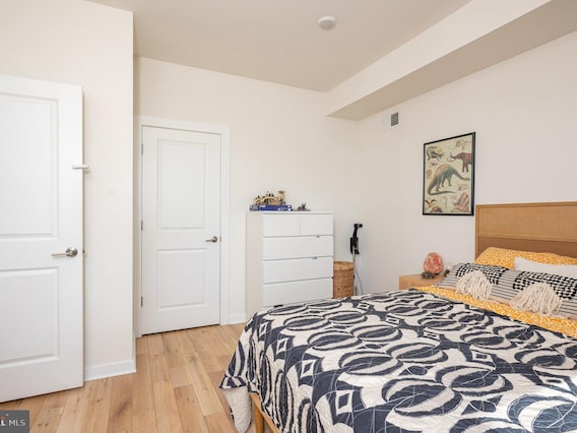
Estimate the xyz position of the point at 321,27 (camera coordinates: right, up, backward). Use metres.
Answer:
(0.27, 1.53, -2.61)

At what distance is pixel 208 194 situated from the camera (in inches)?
133

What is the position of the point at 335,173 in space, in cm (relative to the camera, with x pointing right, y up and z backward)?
(60, 55, -411)

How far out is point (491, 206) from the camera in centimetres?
265

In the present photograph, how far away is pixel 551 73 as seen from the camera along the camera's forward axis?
228 centimetres

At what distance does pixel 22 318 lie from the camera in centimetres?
199

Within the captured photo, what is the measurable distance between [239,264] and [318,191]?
1.32m

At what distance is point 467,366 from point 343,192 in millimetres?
3130

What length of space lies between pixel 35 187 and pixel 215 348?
1838mm

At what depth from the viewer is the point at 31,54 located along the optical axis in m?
2.11

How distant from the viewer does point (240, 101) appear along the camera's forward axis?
11.6 ft

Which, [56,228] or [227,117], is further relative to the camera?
[227,117]

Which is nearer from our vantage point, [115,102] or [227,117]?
[115,102]

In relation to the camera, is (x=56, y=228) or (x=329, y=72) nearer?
(x=56, y=228)

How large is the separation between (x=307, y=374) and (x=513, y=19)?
239 cm

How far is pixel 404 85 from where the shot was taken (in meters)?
3.05

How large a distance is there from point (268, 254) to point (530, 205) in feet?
7.27

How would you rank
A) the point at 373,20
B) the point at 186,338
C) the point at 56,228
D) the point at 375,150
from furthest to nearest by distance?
the point at 375,150, the point at 186,338, the point at 373,20, the point at 56,228

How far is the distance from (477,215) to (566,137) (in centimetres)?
80

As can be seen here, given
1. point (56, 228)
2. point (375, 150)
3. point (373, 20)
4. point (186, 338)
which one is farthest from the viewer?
point (375, 150)

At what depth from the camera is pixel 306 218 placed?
3.46 m

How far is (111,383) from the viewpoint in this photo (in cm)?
220

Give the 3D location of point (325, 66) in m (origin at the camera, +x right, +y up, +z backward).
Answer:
(0.38, 1.54, -3.30)
